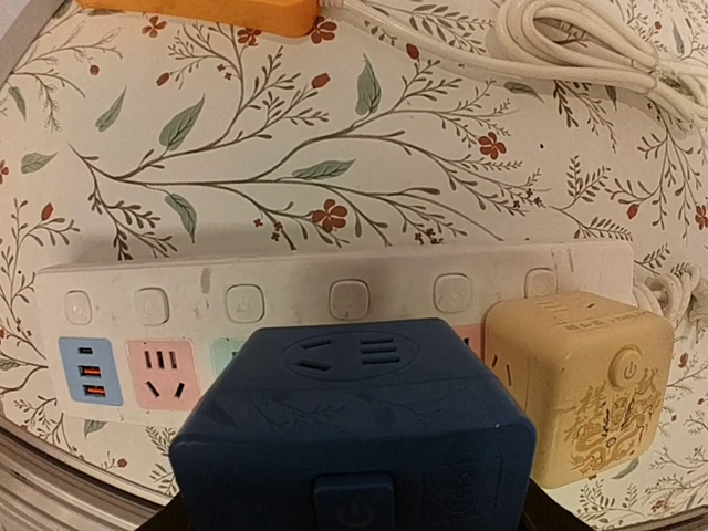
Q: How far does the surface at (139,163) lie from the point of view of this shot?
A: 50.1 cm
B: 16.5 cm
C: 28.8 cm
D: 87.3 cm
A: B
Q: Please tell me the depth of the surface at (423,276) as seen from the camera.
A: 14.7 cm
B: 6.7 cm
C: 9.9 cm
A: A
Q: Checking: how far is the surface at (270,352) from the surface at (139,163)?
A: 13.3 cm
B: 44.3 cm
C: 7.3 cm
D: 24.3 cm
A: A
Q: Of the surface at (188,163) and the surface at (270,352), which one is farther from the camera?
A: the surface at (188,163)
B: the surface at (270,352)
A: A
